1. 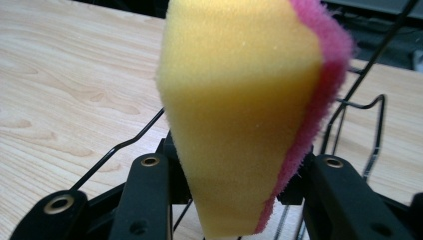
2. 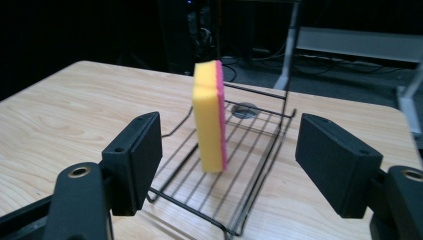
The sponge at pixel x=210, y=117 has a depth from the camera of 20.2 cm.
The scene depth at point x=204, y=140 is 22.2 cm.
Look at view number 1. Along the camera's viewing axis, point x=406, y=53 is 130.9 cm out.
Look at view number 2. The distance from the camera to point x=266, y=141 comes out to 33.7 cm.
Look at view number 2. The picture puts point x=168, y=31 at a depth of 144.2 cm.
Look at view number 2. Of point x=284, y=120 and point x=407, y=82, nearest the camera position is point x=284, y=120.
